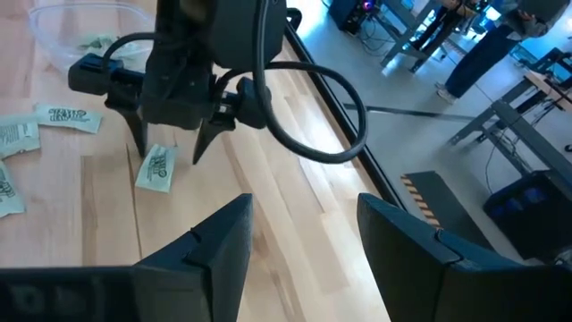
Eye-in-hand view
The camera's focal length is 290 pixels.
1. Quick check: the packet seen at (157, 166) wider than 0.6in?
yes
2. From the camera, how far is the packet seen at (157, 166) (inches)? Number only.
12.7
